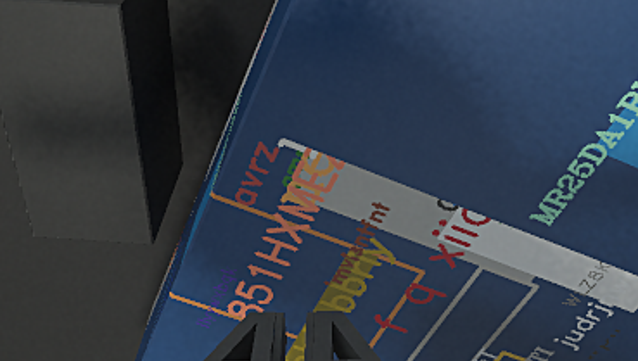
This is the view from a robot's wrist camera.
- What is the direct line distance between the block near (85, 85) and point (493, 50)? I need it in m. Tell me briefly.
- approx 0.096 meters
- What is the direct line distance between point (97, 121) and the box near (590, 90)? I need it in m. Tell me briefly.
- approx 0.115 meters
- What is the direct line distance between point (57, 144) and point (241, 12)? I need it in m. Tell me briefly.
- approx 0.061 meters
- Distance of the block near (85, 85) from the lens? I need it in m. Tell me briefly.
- Around 0.183 meters.
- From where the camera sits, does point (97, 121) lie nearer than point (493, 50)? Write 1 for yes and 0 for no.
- 0
